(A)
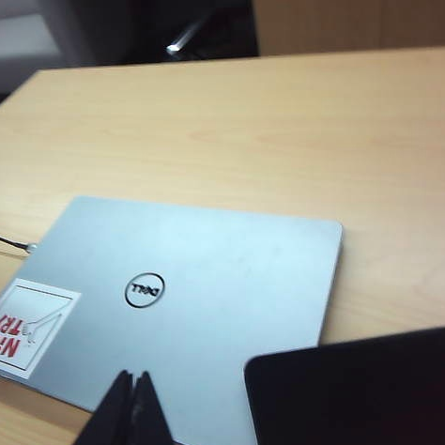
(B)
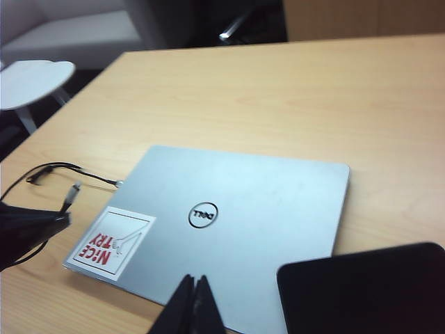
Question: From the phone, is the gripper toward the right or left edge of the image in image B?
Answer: Left.

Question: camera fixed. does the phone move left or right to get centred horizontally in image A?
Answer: Left.

